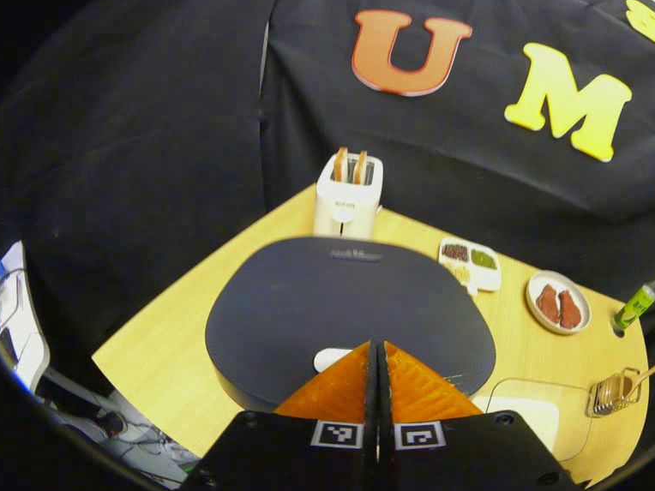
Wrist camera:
**Question:** As seen in the photo, which lies farther from the camera: point column 328, row 149 or the toaster seen at column 349, row 194? Answer in a sentence.
**Answer:** Point column 328, row 149 is the more distant one.

**Question:** Camera distance of the divided dish seen at column 468, row 264, in centimetres? Round it. Tell me briefly.
**Answer:** Close to 52 centimetres.

**Question:** What's the camera's distance to point column 494, row 414, in centimetres? Round it. Tell me briefly.
**Answer:** Roughly 6 centimetres from the viewpoint.

**Question:** Let me know the depth of point column 204, row 195. (Unit: centimetres) Round it. Tell me briefly.
**Answer:** Somewhere near 80 centimetres.

